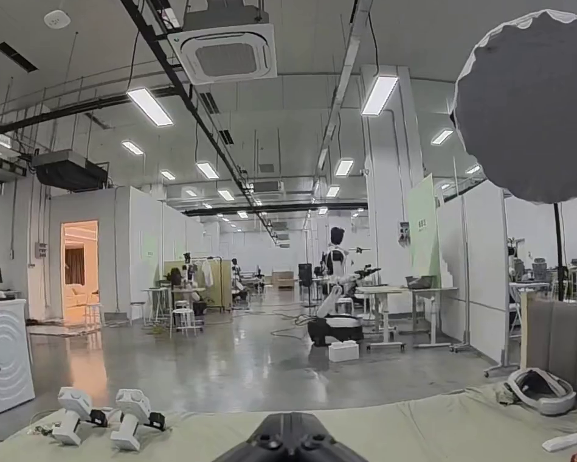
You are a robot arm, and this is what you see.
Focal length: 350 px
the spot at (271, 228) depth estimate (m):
7.974
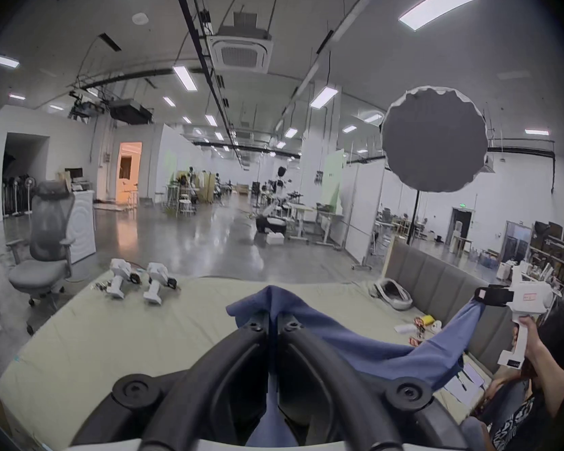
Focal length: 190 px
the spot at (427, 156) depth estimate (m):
1.057
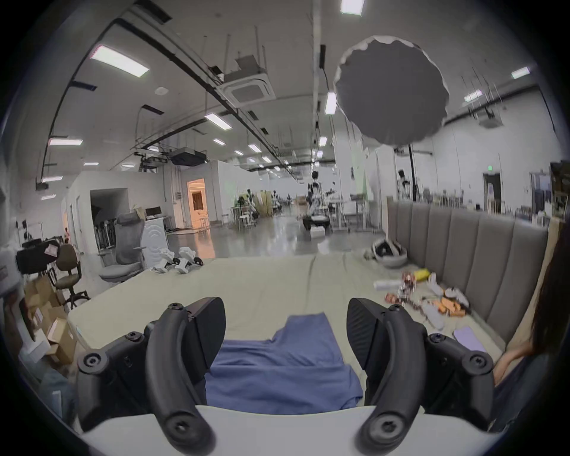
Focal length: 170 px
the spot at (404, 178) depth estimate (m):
4.156
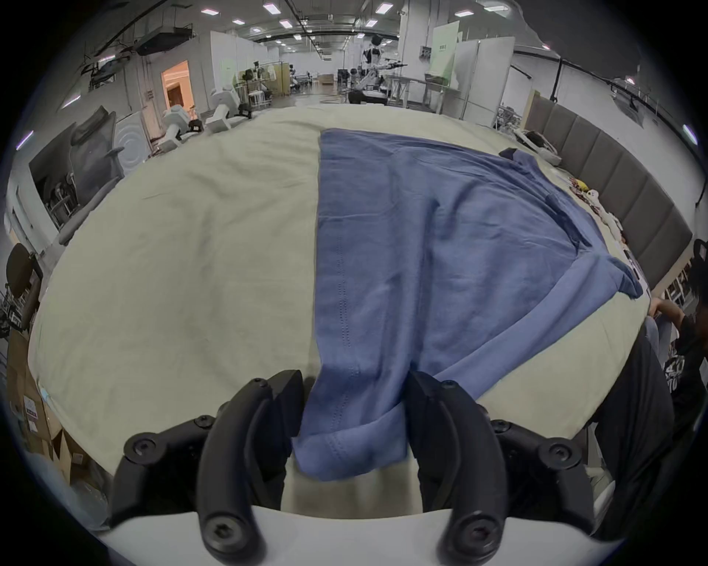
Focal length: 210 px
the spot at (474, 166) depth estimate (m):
0.301
